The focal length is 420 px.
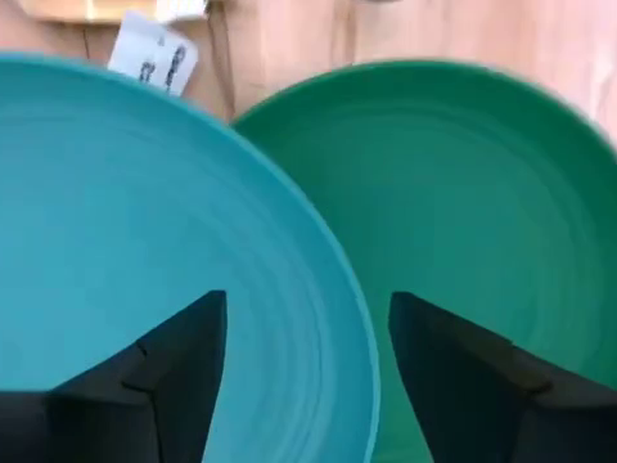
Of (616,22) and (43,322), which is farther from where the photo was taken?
(616,22)

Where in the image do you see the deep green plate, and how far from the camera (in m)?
(501, 193), 0.227 m

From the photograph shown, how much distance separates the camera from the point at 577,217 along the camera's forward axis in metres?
0.23

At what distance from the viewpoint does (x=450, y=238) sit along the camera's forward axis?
0.23 metres

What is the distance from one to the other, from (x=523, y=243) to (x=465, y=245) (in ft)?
0.10

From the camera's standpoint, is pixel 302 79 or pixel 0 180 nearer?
pixel 0 180

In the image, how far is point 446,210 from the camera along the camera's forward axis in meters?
0.23

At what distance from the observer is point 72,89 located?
0.433ft

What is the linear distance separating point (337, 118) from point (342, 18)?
0.155 feet

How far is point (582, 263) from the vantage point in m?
0.24

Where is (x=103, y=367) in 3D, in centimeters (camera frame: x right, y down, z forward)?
(-3.2, 2.1, 6.2)

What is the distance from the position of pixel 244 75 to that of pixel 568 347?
0.767 ft

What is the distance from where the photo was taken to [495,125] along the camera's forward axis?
0.705ft

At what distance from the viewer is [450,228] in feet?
0.75

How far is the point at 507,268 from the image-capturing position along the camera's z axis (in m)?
0.24

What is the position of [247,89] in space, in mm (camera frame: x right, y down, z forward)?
(-30, -70, 203)

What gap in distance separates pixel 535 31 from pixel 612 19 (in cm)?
3.7

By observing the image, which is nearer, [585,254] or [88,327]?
[88,327]
